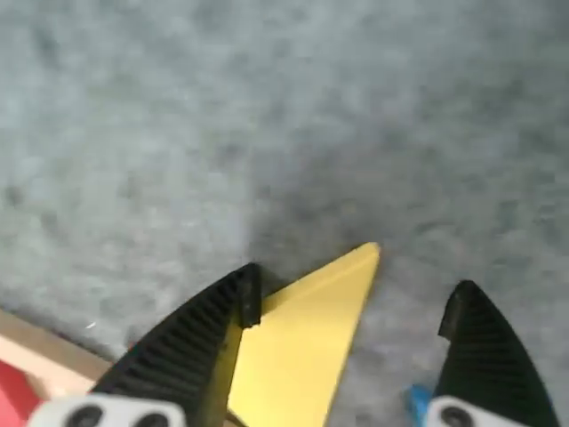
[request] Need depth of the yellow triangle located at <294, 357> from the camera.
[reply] Close to 12.4 cm.
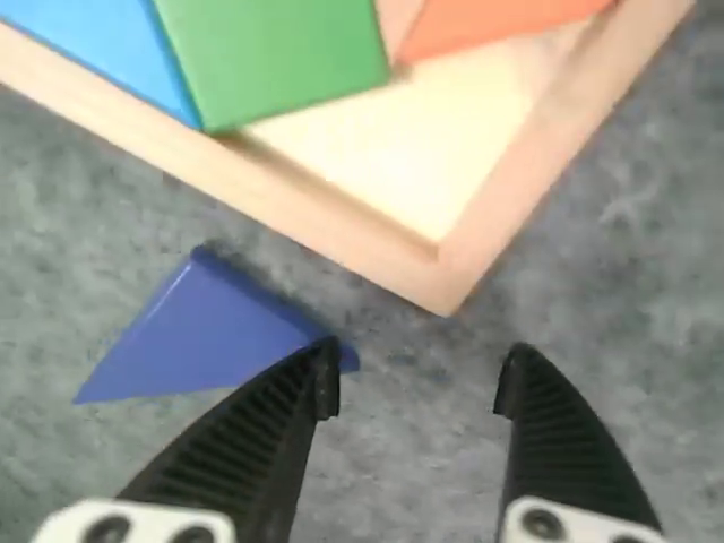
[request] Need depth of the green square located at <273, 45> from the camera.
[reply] Close to 9.1 cm.
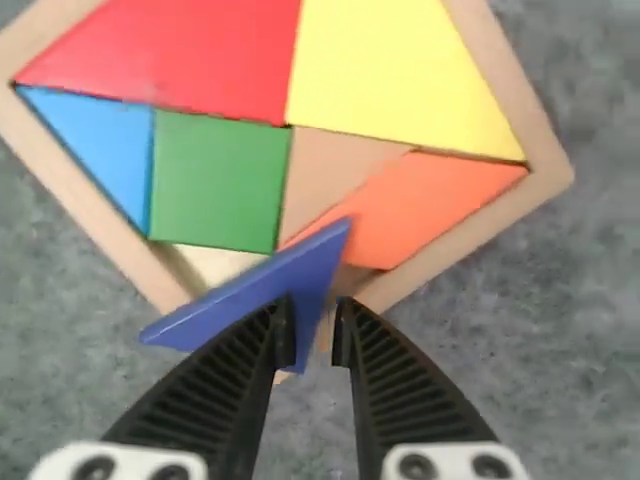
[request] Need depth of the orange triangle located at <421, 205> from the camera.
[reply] Close to 13.2 cm.
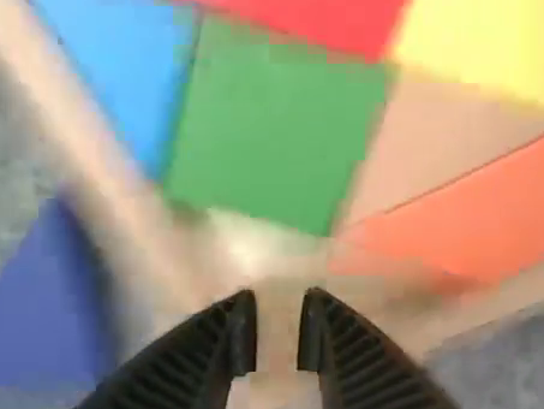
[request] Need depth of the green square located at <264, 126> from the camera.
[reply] Close to 10.8 cm.
